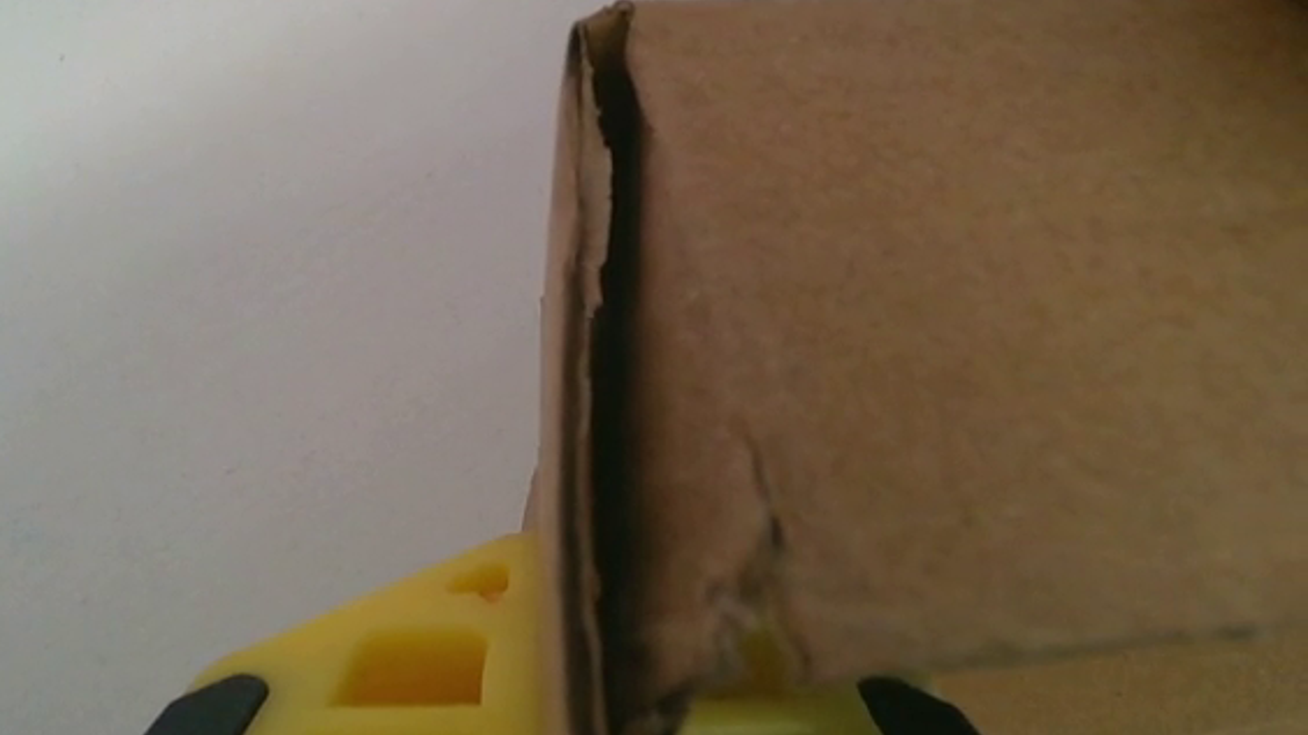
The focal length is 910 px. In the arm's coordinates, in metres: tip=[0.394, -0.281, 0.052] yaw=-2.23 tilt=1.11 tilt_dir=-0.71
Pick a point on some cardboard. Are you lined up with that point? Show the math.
Cardboard: at (928, 288)
Where the gripper would land if lowered vertically: (547, 669)
Offset right in the picture ≈ 0.025 m
Offset up in the picture ≈ 0.013 m
Picture right, in the arm's axes = (cos(yaw), sin(yaw)) = (cos(-2.23), sin(-2.23)) = (-0.612, -0.790)
Picture up, in the arm's axes = (-sin(yaw), cos(yaw)) = (0.790, -0.612)
Move = offset right × picture right + offset up × picture up = 0.025 × (-0.612, -0.790) + 0.013 × (0.790, -0.612) = (-0.005, -0.028) m
New position = tip + move = (0.394, -0.281) + (-0.005, -0.028) = (0.389, -0.309) m
Distance to move = √((-0.005)² + (-0.028)²) = 0.028 m
Lined up (within 0.02 m)? 0.028 ≥ 0.02, so no
